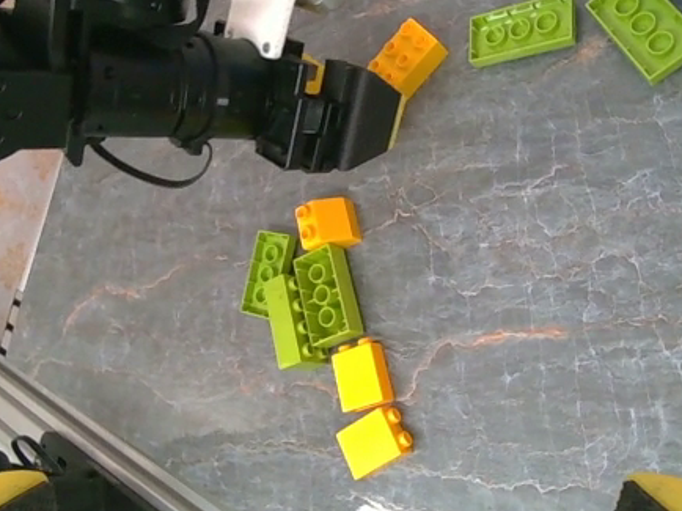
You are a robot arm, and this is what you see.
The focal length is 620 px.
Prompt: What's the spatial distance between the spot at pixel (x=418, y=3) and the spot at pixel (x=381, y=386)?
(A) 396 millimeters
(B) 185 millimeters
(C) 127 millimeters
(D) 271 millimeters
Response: (D)

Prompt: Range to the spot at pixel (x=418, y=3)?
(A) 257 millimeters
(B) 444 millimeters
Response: (B)

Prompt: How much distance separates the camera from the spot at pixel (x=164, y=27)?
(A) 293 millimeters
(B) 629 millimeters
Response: (A)

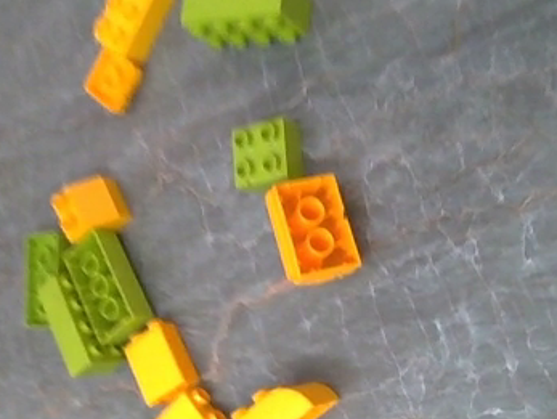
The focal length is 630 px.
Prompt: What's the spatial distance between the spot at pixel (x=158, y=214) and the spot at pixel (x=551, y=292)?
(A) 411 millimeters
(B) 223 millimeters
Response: (B)

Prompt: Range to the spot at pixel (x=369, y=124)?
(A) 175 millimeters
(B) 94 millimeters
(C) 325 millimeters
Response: (C)

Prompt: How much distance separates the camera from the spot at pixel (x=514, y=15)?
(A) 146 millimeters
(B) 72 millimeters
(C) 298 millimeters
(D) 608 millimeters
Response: (C)

